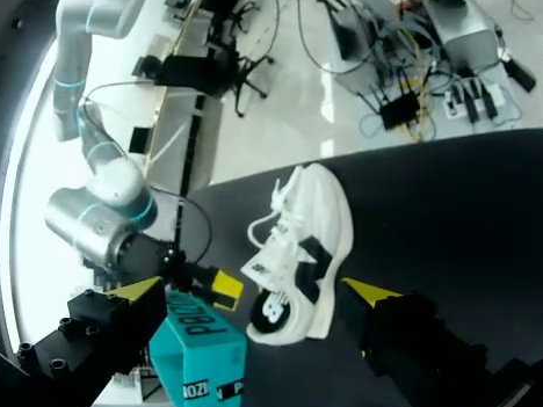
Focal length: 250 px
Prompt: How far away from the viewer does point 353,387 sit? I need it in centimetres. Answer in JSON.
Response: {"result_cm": 28.9}

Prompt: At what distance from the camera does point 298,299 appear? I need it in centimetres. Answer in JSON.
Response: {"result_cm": 31.5}

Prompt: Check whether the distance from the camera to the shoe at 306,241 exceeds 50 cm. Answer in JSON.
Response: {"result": false}

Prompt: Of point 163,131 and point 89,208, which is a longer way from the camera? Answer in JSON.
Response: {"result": "point 163,131"}

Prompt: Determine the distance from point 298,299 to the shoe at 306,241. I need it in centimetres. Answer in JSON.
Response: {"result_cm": 8.2}

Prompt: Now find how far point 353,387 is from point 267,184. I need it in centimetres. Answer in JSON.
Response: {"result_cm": 44.3}

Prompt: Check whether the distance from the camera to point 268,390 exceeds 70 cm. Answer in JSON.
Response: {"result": false}

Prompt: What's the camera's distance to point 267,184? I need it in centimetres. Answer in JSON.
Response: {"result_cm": 54.7}

